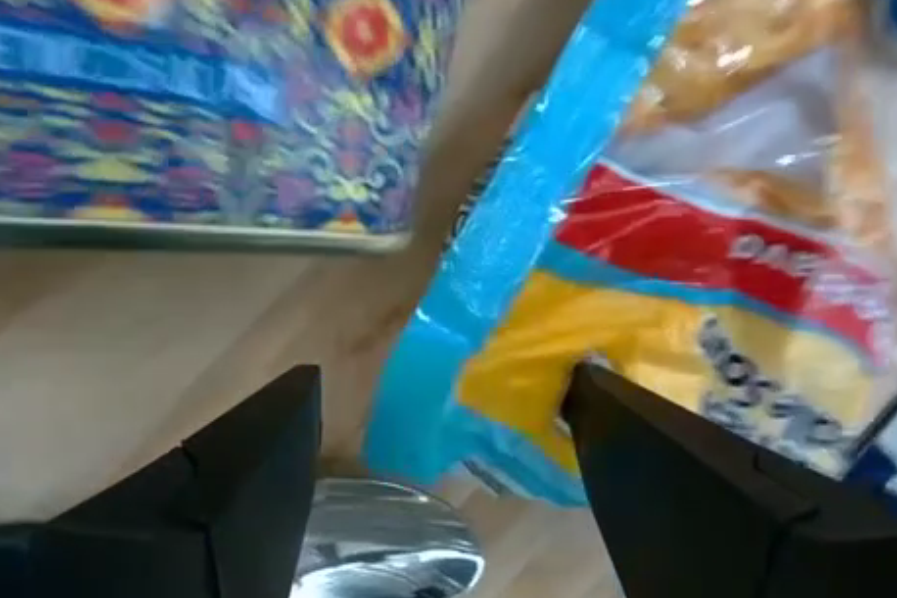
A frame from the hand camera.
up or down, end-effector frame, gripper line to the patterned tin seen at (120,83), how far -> 53 millimeters up
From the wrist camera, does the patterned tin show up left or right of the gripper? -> left
